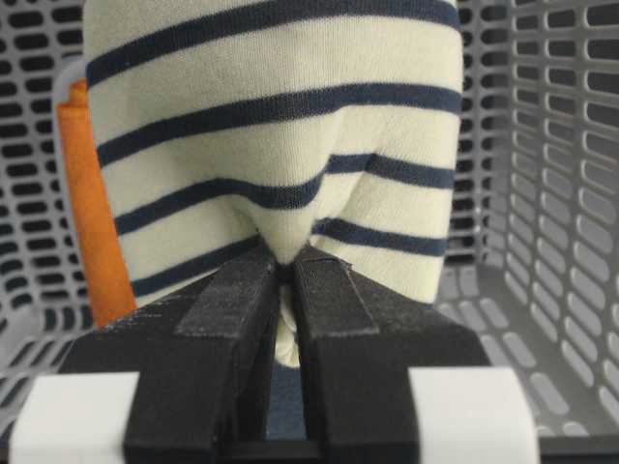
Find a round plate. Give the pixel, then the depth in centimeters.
I don't see any round plate in this image.
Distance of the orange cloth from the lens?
32.7 cm
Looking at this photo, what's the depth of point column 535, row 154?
37.6 cm
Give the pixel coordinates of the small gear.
I don't see any small gear in this image.
